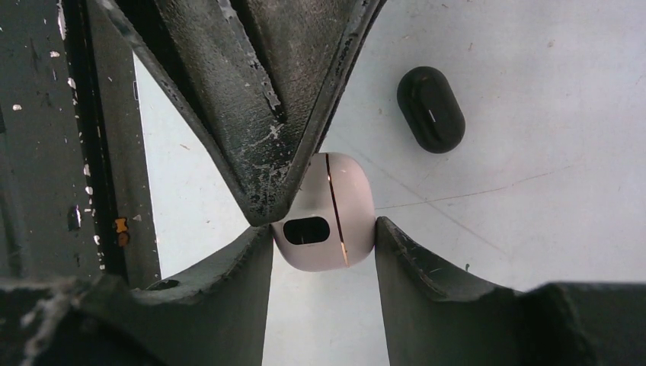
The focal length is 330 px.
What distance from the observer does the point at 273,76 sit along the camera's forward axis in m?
0.084

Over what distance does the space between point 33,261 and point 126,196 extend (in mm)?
67

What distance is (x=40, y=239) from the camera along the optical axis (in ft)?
0.681

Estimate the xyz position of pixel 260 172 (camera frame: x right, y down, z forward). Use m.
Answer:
(-0.019, -0.003, 0.096)

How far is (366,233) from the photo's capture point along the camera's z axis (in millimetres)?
135

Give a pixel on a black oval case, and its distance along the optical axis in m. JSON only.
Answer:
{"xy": [430, 108], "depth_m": 0.232}

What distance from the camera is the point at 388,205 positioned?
0.263m

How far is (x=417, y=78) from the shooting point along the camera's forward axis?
230 millimetres

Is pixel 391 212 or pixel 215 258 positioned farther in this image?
pixel 391 212

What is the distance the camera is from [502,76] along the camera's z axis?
0.267 metres

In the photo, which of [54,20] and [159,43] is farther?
[54,20]

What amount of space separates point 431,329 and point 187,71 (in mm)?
83

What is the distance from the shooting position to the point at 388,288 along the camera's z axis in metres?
0.109

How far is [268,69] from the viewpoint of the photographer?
0.083 meters

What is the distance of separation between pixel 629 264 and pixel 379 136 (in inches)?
12.38

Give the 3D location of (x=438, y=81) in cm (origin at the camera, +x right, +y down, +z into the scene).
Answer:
(8.0, -7.2, 23.3)

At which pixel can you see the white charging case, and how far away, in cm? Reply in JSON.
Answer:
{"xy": [335, 206], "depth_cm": 12.9}

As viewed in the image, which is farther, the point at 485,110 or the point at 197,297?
the point at 485,110

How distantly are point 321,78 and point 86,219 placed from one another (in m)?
0.208
